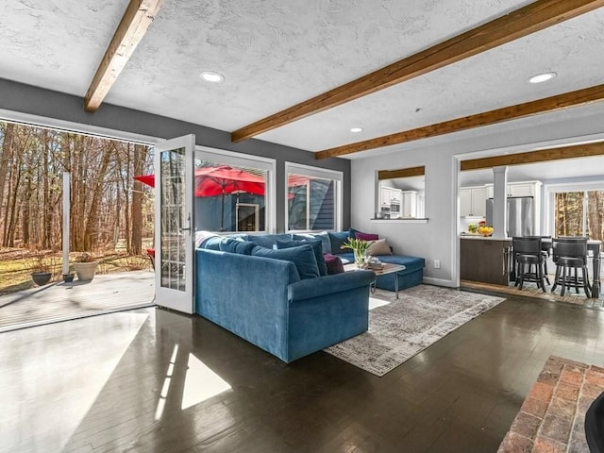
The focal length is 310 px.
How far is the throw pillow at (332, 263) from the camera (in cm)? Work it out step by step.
Edges: (329, 253), (333, 274)
Real size: about 20.5 cm
Apparent size = sqrt((333 - 329)^2 + (274 - 253)^2) = 21 px
Distance from the camera = focal length * real size / apparent size = 310 * 20.5 / 21 = 302.6 cm
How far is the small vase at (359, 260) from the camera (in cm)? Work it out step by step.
Edges: (358, 250), (360, 268)
Real size: about 25.1 cm
Apparent size = sqrt((360 - 358)^2 + (268 - 250)^2) = 18 px
Distance from the camera = focal length * real size / apparent size = 310 * 25.1 / 18 = 432.3 cm
